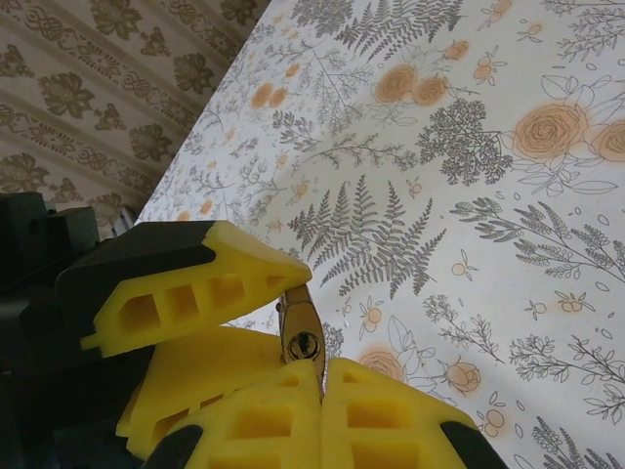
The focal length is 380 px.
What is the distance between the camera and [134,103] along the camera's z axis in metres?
0.62

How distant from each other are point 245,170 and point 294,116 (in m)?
0.09

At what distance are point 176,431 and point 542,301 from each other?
20.8 cm

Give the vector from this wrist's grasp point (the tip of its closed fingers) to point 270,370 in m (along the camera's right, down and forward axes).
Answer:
(-0.016, 0.008, 0.030)

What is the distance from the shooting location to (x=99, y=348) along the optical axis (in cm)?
9.7

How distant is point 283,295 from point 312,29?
1.491ft

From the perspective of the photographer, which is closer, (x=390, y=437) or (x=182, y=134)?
(x=390, y=437)

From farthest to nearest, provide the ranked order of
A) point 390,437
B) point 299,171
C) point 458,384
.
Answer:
point 299,171, point 458,384, point 390,437

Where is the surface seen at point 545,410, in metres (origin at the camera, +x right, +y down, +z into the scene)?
(0.116, 0.089, 0.190)

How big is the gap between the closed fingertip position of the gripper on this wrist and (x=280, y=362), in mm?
38

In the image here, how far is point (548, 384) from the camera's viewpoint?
19.3 centimetres

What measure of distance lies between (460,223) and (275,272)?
178 mm

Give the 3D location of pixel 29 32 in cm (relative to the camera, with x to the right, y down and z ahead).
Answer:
(-39.2, -27.7, 51.9)

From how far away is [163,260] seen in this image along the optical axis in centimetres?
10.1

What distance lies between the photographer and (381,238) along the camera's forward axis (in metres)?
0.29

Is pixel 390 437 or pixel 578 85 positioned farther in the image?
pixel 578 85

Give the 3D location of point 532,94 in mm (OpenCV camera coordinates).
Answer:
(148, -95, 256)

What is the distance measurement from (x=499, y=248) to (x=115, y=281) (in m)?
0.21

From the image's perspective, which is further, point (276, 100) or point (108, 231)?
point (108, 231)

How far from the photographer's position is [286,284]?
0.12 meters

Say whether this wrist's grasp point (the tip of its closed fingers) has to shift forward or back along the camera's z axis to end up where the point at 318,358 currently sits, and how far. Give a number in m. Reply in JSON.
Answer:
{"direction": "forward", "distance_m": 0.021}

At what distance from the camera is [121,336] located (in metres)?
0.10

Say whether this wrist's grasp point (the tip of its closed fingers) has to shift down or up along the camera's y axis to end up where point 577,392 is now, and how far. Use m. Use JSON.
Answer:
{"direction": "down", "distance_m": 0.042}

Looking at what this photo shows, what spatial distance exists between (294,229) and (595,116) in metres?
0.24

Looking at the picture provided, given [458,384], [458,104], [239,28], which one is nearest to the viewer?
[458,384]

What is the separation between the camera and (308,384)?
7.8 cm

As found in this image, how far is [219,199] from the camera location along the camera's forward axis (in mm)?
474
